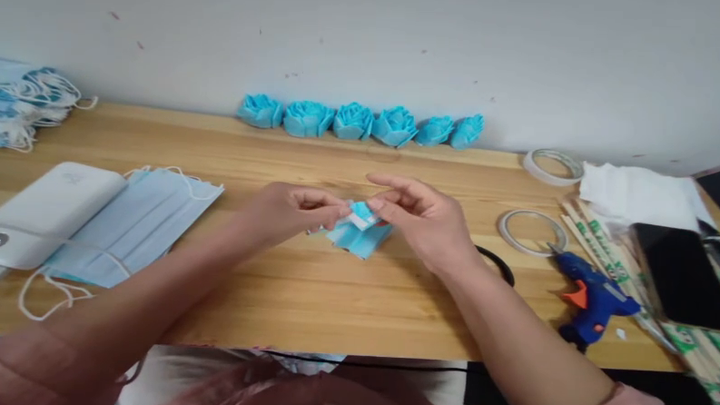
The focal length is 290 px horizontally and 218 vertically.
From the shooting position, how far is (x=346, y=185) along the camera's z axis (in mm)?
380

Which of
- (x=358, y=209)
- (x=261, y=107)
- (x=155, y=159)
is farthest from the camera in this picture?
(x=261, y=107)

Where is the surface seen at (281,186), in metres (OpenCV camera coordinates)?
(-0.068, -0.018, 0.247)

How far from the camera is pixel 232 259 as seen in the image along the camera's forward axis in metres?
0.21

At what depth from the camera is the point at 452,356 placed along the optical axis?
0.861ft

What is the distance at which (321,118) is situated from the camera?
1.366ft

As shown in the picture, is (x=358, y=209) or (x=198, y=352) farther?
(x=198, y=352)

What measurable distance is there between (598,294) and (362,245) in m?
0.27

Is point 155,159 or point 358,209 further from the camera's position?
point 155,159

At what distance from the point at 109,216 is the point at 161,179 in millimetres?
76

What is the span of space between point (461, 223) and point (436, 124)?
255mm

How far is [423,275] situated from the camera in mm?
314

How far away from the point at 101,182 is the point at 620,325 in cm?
60.7

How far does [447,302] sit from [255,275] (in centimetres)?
20.6

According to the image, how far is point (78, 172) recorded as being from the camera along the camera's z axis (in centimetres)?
28.4

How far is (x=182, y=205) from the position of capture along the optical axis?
0.31 m

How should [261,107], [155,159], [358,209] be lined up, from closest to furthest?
[358,209], [155,159], [261,107]

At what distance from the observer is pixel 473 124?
440 mm

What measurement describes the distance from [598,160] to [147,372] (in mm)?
810

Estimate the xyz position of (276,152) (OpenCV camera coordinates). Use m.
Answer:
(-0.115, -0.088, 0.395)

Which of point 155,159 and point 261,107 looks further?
point 261,107

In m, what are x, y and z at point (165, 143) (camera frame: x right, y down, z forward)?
(-0.257, -0.103, 0.371)

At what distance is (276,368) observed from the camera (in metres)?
0.40
